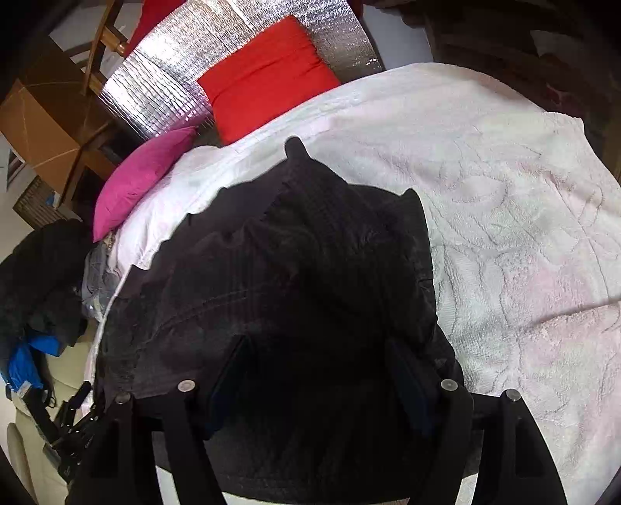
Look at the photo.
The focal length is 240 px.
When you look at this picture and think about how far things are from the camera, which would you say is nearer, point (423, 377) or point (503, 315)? Point (423, 377), it seems.
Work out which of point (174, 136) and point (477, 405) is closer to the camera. Point (477, 405), by the look of it.
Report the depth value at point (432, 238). Close to 17.0 cm.
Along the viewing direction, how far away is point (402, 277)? Somewhere near 13.1 cm.
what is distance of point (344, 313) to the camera Looks like 13.4 cm.
